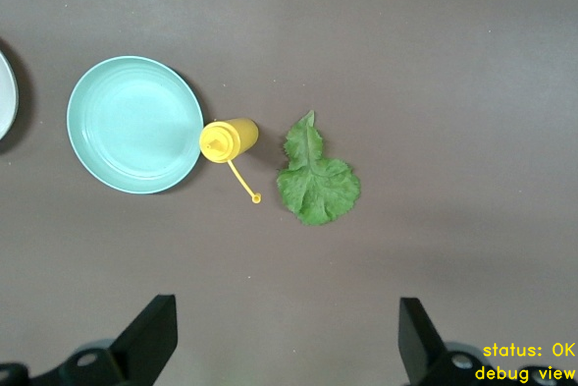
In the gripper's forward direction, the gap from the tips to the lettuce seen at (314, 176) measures 40.6 cm.
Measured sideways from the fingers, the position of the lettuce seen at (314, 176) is 1.2 cm right.
